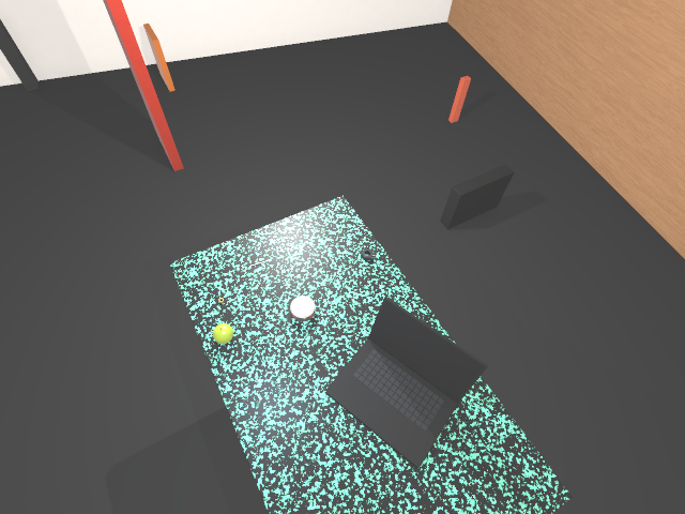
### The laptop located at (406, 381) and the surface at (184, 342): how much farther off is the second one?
2.5 ft

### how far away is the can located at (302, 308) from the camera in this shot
4.5 ft

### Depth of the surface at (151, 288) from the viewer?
7.3 ft

